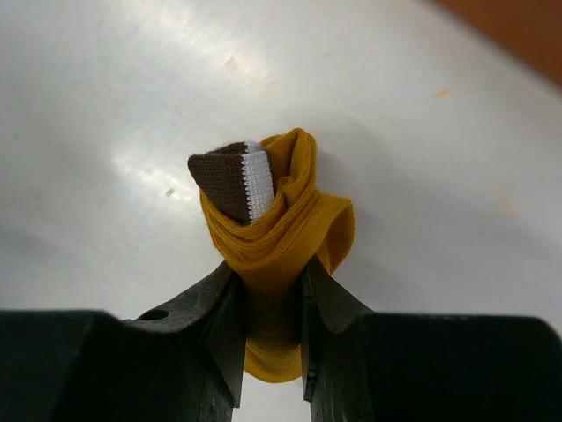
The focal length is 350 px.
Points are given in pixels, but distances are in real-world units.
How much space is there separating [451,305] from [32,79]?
257 mm

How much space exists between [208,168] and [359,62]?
105 mm

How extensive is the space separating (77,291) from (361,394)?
213 millimetres

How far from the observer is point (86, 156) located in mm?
186

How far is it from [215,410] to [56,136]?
16.9cm

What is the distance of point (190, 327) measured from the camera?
6.3 cm

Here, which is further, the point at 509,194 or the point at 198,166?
the point at 509,194

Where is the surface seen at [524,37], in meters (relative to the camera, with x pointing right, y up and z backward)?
(0.115, 0.082, -0.159)

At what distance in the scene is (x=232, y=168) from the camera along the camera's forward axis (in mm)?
106

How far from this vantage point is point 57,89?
179 millimetres

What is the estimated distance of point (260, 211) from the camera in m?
0.11

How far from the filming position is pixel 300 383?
213 millimetres

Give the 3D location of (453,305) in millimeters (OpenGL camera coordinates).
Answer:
(99, -55, -197)

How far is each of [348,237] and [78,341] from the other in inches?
5.19

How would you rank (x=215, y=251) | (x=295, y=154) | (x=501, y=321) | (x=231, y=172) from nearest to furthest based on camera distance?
(x=501, y=321) < (x=231, y=172) < (x=295, y=154) < (x=215, y=251)

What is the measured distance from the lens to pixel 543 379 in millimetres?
29

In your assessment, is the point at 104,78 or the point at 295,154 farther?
the point at 104,78

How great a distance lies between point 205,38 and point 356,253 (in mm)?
136

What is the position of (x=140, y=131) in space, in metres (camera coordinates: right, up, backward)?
(-0.073, 0.042, -0.182)

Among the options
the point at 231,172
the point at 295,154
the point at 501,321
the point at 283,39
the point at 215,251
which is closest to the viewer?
the point at 501,321

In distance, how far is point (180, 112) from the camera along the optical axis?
0.18 m

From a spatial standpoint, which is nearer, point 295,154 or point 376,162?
point 295,154

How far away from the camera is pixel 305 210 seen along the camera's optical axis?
117 millimetres
